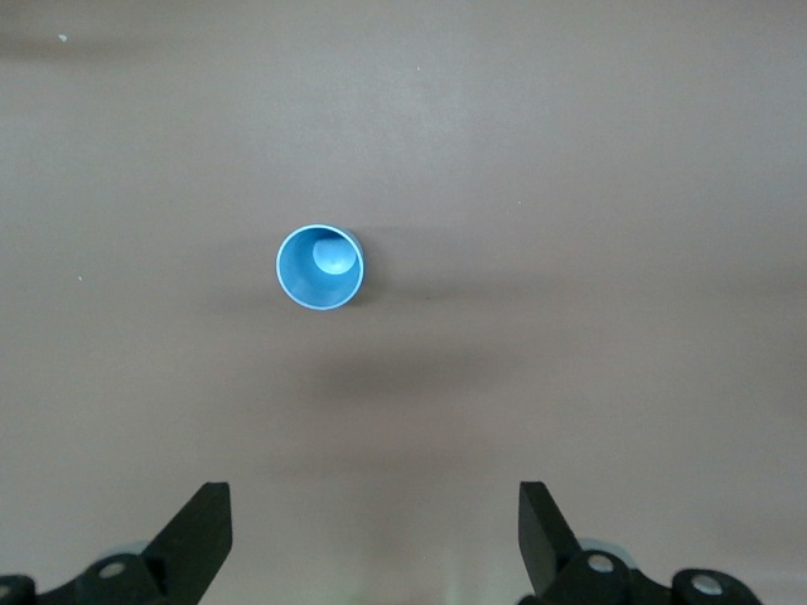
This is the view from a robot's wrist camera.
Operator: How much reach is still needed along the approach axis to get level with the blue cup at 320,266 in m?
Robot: 0.384 metres.
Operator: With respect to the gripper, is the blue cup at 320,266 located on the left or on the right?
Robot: Left.
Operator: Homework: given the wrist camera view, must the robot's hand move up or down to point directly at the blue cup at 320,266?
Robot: Up.
